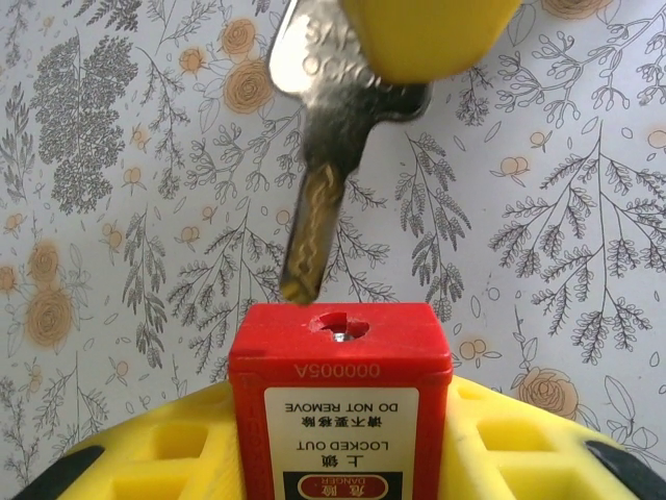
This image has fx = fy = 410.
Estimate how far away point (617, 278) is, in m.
0.19
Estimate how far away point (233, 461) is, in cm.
6.6
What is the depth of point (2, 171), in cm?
33.2
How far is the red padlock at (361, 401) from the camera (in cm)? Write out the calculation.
Physical size: about 3.6 cm
Opposite edges: (235, 401), (445, 401)
Size in pixels = 445 - 235 = 210 px
Depth = focal length * physical size / size in pixels = 410 * 3.6 / 210 = 7.0 cm
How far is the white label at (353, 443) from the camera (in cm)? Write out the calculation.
Physical size: about 2.6 cm
Opposite edges: (270, 443), (414, 443)
Size in pixels = 414 - 270 = 144 px
Depth = focal length * physical size / size in pixels = 410 * 2.6 / 144 = 7.4 cm
